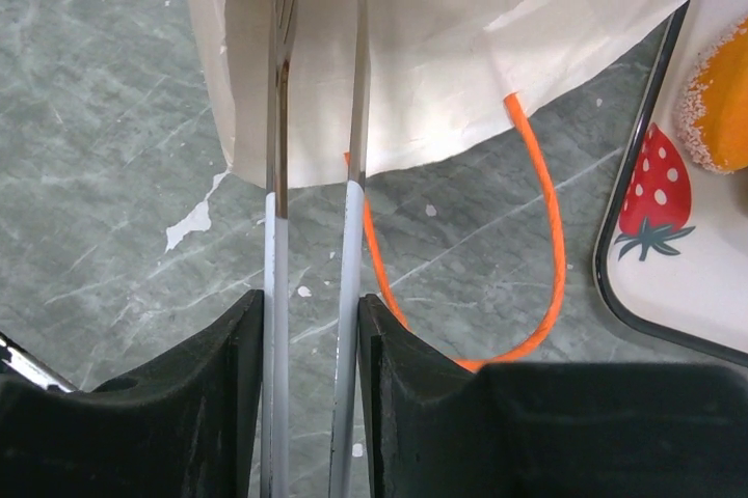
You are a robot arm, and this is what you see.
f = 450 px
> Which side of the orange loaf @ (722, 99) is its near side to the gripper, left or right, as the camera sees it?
Left.
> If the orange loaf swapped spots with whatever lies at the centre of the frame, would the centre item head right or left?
Right.
